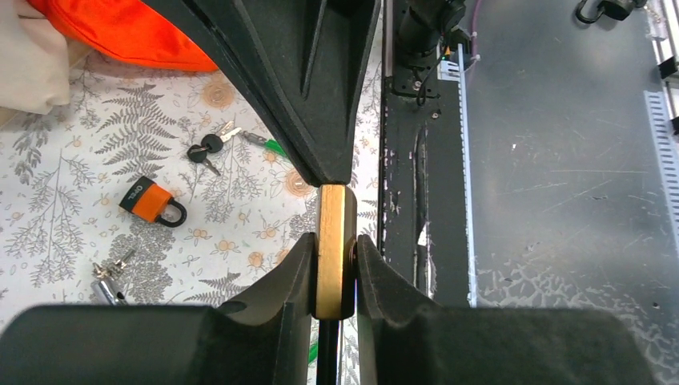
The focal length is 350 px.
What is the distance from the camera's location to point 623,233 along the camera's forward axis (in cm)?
51.7

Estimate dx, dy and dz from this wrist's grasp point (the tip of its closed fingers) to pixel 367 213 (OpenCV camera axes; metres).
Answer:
(0.038, 0.005, 0.320)

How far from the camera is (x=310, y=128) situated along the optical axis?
0.423ft

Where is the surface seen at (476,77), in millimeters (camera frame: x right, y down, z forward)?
(219, -191, 552)

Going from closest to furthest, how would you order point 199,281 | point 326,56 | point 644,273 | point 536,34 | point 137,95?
point 326,56, point 199,281, point 137,95, point 644,273, point 536,34

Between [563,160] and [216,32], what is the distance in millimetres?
569

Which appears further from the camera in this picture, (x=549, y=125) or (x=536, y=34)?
(x=536, y=34)

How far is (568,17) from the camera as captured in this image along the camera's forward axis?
2.027 ft

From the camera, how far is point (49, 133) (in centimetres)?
43.6

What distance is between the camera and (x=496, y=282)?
46.6 centimetres

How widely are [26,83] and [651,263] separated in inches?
33.63

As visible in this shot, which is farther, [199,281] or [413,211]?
[413,211]

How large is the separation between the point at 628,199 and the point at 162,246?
0.68 meters

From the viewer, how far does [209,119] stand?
1.549ft

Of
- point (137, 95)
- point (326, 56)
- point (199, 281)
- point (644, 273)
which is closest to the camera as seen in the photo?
point (326, 56)

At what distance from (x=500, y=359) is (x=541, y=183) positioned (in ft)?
1.87

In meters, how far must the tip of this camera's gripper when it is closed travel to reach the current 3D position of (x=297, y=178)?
0.33

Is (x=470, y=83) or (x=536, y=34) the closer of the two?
(x=470, y=83)

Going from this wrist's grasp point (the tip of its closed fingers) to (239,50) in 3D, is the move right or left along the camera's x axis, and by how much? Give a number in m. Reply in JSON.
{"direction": "left", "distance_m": 0.034}

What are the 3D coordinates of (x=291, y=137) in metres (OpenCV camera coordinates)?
(-0.019, -0.022, 0.130)

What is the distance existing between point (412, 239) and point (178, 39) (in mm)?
414

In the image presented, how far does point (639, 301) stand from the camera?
1.610 feet

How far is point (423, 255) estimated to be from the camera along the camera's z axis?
0.46 meters

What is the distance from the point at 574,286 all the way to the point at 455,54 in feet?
1.29

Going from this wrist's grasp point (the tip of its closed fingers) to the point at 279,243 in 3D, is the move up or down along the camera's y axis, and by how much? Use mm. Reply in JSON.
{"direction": "down", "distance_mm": 42}

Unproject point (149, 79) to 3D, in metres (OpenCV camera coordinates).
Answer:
(-0.267, -0.162, 0.475)

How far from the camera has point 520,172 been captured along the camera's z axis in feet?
1.70
